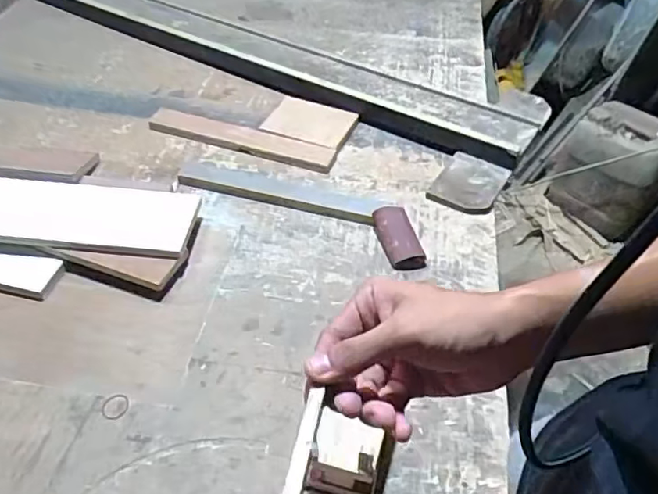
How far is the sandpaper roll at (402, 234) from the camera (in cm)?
89.4
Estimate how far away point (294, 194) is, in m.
0.969
